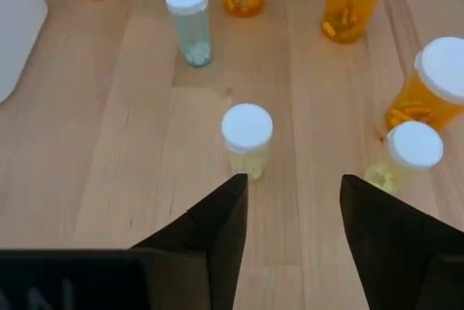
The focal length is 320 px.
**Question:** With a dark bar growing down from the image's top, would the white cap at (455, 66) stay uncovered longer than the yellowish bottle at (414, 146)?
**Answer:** No

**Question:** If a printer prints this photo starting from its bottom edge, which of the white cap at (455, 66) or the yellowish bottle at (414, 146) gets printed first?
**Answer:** The yellowish bottle

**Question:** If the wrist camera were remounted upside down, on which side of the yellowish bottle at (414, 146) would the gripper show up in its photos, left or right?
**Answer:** Right

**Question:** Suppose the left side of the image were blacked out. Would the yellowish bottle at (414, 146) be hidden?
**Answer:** No

